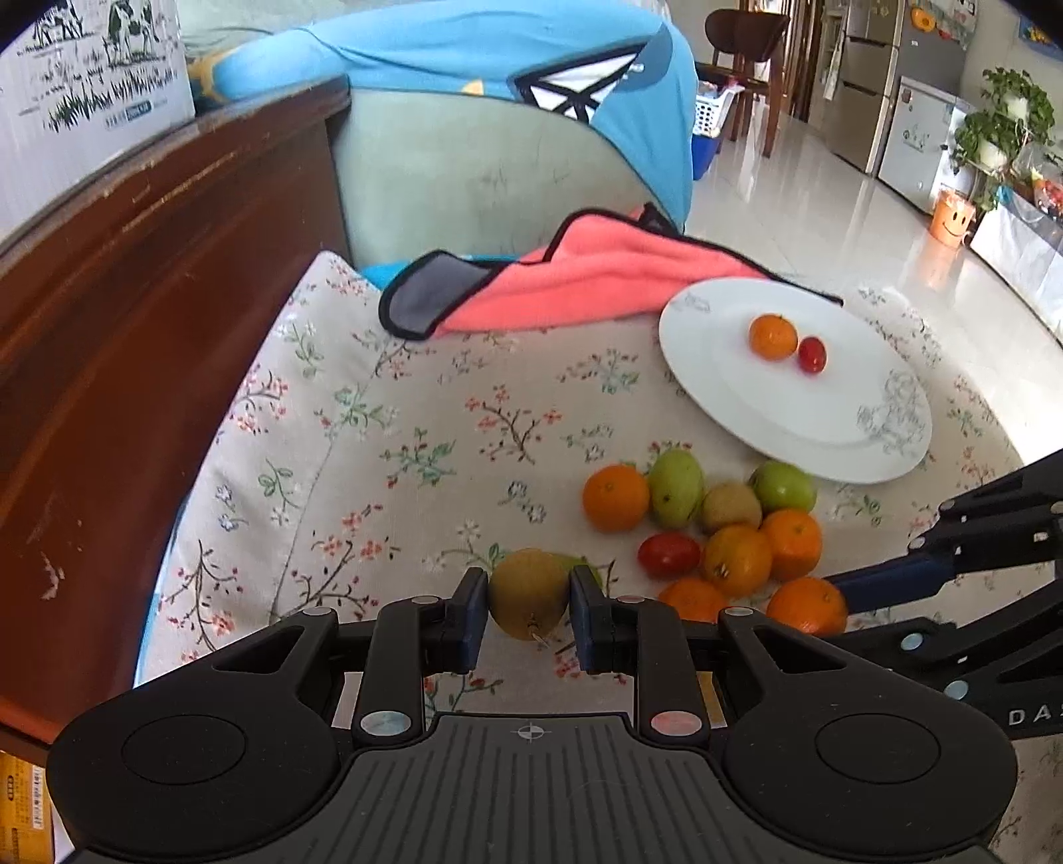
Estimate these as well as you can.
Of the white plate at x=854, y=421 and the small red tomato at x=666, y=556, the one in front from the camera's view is the small red tomato.
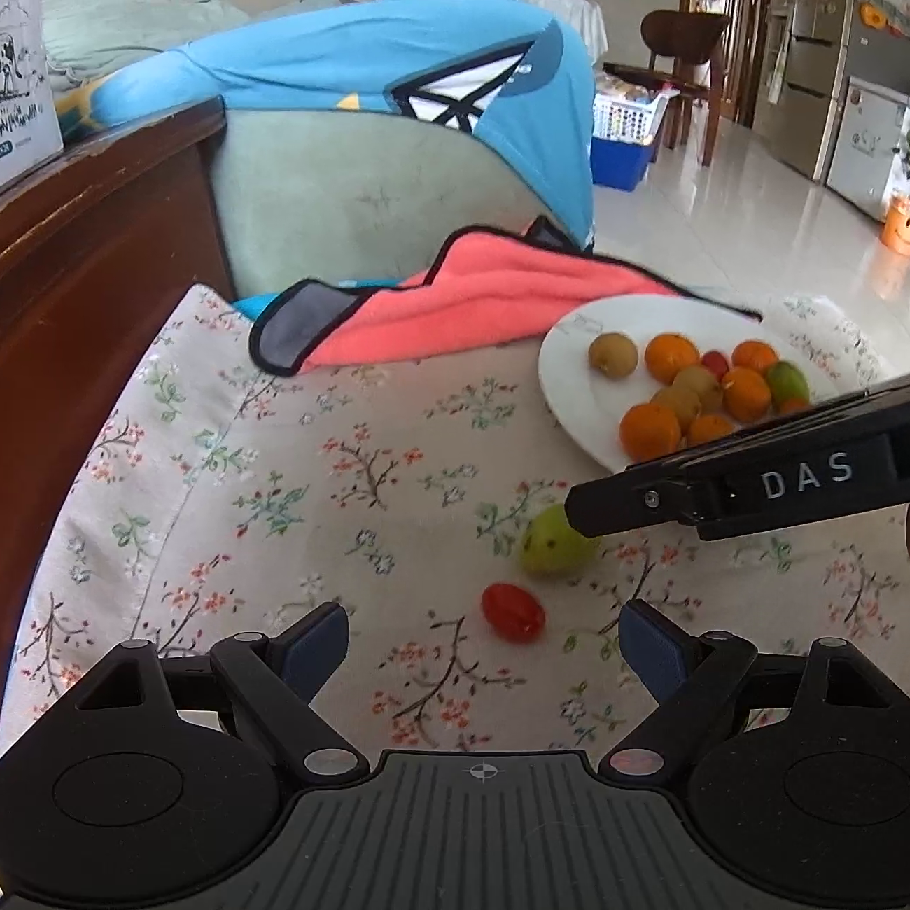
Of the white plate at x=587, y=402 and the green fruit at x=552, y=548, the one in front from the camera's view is the green fruit.
